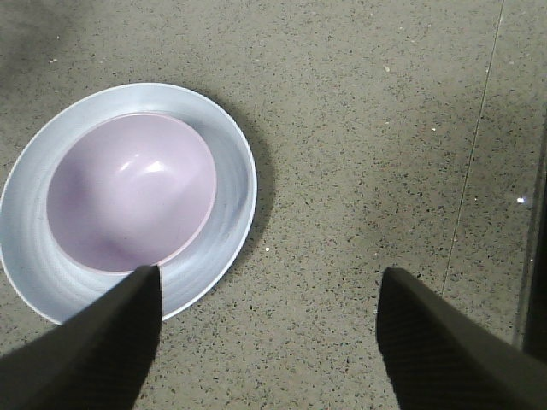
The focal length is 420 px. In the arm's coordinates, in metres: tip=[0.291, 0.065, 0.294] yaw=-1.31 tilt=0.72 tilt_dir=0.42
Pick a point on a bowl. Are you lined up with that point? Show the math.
Bowl: at (132, 191)
Where the gripper would land if lowered straight down: (306, 326)
Offset right in the picture ≈ -0.156 m
Offset up in the picture ≈ 0.115 m
Picture right, in the arm's axes = (cos(yaw), sin(yaw)) = (cos(-1.31), sin(-1.31)) = (0.258, -0.966)
Picture up, in the arm's axes = (-sin(yaw), cos(yaw)) = (0.966, 0.258)
Move = offset right × picture right + offset up × picture up = -0.156 × (0.258, -0.966) + 0.115 × (0.966, 0.258) = (0.071, 0.180) m
Goal = tip + move = (0.291, 0.065) + (0.071, 0.180) = (0.362, 0.245) m
Length of the move = √(0.071² + 0.180²) = 0.193 m
Lined up (within 0.02 m)? 0.193 ≥ 0.02, so no
